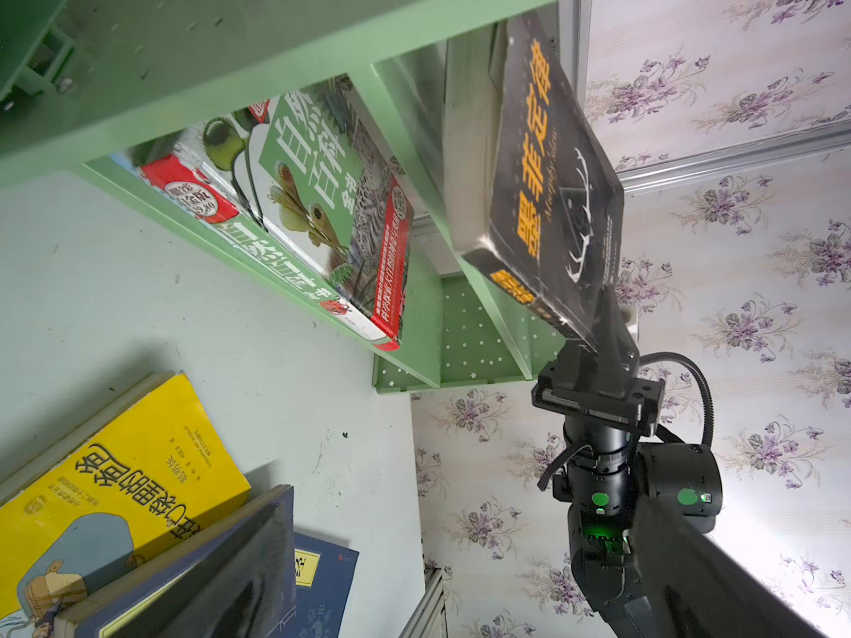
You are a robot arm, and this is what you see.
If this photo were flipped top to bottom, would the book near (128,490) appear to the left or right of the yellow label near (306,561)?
left

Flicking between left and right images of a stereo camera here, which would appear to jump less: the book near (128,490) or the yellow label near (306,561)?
the yellow label

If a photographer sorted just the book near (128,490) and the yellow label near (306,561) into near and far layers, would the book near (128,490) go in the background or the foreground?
the foreground

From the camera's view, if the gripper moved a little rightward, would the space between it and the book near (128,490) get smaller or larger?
larger

